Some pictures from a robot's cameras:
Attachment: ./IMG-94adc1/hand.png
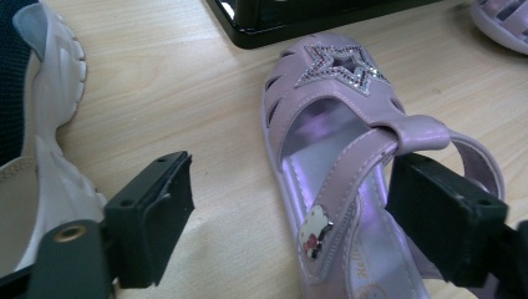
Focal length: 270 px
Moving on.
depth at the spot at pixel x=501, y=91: 205 millimeters
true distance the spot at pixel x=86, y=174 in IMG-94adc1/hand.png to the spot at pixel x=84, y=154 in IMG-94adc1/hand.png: 13 millimeters
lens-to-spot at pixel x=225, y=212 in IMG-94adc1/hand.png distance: 138 millimeters
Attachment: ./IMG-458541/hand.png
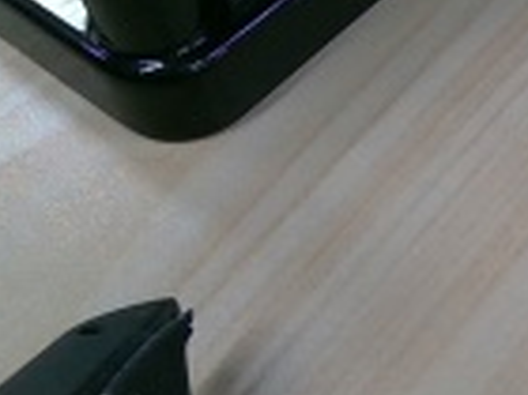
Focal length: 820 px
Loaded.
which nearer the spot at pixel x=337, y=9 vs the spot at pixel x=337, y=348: the spot at pixel x=337, y=348
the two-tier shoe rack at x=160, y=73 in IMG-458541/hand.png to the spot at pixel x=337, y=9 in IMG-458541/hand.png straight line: 31 millimeters
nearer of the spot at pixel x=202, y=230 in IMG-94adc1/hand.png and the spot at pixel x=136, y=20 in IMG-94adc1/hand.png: the spot at pixel x=202, y=230 in IMG-94adc1/hand.png
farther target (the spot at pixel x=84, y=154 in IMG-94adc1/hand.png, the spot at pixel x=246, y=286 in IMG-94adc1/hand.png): the spot at pixel x=84, y=154 in IMG-94adc1/hand.png
